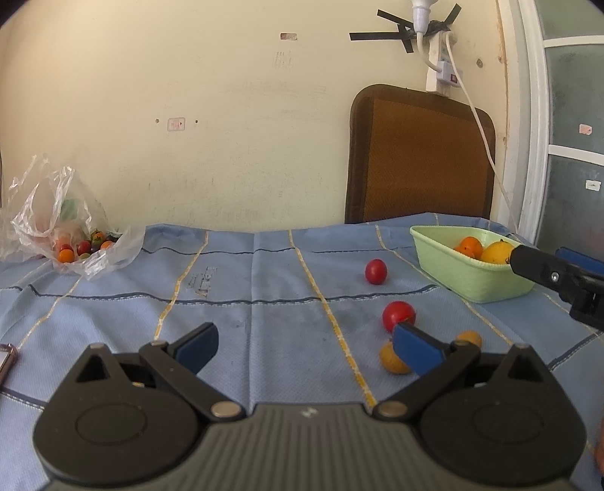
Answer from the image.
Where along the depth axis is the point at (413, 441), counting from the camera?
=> Looks like 1.9in.
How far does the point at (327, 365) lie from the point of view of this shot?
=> Maybe 7.8in.
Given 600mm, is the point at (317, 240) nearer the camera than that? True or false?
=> True.
